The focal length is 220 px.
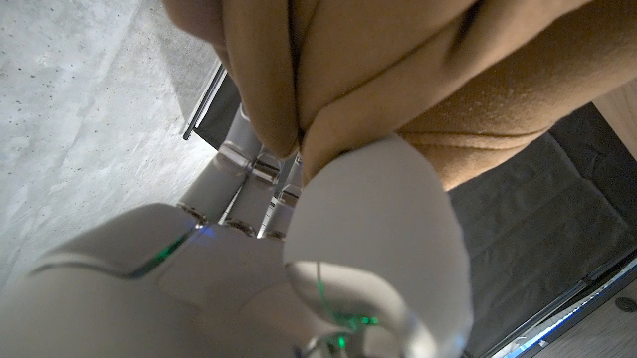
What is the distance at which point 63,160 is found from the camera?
1.499 feet

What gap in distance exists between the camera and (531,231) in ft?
2.92

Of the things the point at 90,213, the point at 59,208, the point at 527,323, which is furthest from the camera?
the point at 527,323

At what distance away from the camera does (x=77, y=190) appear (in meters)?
0.55

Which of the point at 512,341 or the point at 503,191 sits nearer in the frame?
the point at 503,191

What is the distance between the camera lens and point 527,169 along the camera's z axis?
797mm

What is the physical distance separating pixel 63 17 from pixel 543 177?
1302 millimetres

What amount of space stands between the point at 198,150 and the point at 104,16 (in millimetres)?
882

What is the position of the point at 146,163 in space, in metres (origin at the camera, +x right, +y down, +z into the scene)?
(-0.589, -0.067, 0.777)

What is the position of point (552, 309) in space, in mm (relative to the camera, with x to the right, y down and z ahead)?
(1087, 529, 1006)

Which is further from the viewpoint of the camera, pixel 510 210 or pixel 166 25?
pixel 510 210

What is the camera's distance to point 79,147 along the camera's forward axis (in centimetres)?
47.1

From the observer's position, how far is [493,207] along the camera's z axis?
2.799 feet

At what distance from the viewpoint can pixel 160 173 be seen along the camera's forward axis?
3.096 feet

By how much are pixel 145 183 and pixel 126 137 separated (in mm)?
352

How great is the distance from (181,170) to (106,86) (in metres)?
0.78

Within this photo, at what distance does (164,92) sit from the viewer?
60.8 centimetres

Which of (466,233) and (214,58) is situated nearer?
(214,58)

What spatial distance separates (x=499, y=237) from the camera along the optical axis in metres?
0.90

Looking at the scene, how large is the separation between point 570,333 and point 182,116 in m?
3.15

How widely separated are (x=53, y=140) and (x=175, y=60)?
29.5 cm

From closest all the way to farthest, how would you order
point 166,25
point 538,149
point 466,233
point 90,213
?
1. point 166,25
2. point 90,213
3. point 538,149
4. point 466,233

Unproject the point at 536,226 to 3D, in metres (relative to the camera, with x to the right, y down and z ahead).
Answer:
(0.890, 0.155, 0.882)
